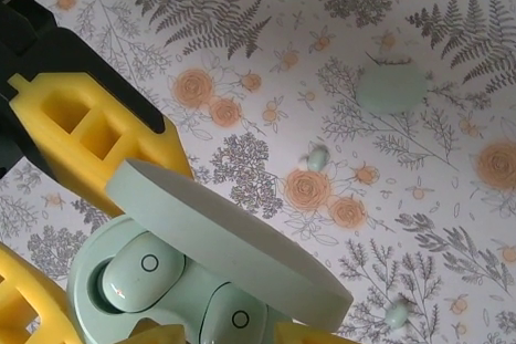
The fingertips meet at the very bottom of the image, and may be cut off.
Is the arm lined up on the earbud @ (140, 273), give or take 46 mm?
yep
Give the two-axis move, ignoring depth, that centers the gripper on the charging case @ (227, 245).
left: 1 mm; up: 26 mm
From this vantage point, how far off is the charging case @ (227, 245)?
roughly 81 mm
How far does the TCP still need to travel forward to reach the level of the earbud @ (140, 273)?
roughly 13 mm
